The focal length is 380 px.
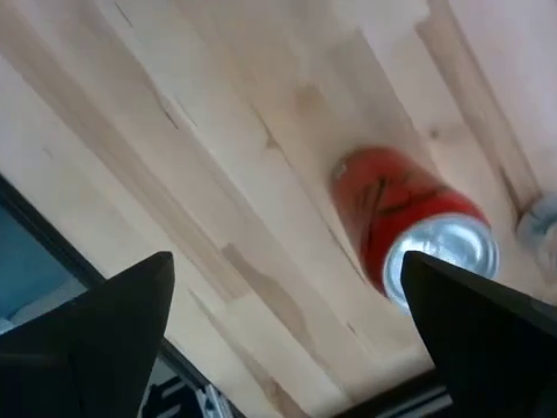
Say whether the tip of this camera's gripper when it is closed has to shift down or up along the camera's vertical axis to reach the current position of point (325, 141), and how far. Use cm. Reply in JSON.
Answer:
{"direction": "up", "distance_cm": 6.7}

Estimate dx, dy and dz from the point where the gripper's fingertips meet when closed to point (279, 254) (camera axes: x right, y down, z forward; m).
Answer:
(-0.005, 0.020, 0.204)

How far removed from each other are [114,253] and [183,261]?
58mm

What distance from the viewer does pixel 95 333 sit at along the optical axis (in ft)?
0.209

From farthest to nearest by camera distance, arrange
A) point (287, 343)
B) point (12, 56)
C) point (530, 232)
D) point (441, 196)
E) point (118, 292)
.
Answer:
1. point (287, 343)
2. point (530, 232)
3. point (12, 56)
4. point (441, 196)
5. point (118, 292)

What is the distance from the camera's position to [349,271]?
0.322 m

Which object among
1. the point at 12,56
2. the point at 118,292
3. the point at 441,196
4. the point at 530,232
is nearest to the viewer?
the point at 118,292

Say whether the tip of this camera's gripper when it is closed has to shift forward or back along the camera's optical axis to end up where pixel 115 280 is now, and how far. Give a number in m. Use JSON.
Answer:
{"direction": "back", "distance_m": 0.027}

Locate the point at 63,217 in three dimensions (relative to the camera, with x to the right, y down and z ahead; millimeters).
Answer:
(-172, 7, 292)

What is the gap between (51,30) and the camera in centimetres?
24.0

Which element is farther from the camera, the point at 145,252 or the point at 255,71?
the point at 145,252

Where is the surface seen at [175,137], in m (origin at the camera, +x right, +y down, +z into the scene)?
(-0.075, -0.052, 0.272)

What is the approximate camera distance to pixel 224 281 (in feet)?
1.056

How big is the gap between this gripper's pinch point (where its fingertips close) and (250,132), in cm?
18.1

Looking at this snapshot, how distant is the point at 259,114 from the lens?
0.268 meters

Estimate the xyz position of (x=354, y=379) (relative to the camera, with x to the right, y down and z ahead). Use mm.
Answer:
(74, 165, 371)

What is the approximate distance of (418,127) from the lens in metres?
0.277

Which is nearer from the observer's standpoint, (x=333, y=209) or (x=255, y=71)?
(x=255, y=71)

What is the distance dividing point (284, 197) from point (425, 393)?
236 millimetres

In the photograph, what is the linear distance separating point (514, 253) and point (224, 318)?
25.3cm

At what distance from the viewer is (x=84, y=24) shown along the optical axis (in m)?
0.240

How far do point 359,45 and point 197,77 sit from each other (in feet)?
0.365

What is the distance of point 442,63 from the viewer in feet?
0.854

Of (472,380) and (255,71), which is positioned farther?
(255,71)

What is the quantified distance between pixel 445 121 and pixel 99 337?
274mm

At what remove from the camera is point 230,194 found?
291mm

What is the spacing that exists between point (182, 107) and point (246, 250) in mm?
123
